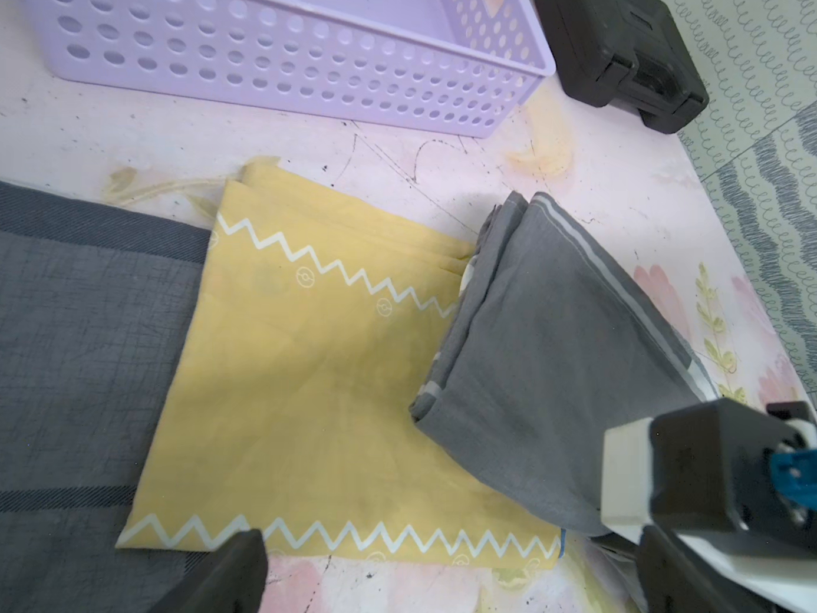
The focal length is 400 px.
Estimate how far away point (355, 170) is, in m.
0.298
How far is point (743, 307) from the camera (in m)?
0.519
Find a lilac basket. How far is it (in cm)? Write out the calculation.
Location: (382, 53)
Edges: (46, 60), (552, 60)
Size in pixels = 552 − 46 = 506 px
True size ≈ 32.4 cm
Distance from the camera = focal length × true size ÷ size in pixels = 400 × 32.4 ÷ 506 = 25.6 cm
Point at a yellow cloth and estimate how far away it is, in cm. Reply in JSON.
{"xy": [291, 448], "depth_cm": 20.2}
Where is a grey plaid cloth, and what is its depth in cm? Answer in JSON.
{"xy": [43, 289], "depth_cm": 17.9}
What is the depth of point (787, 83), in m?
0.544
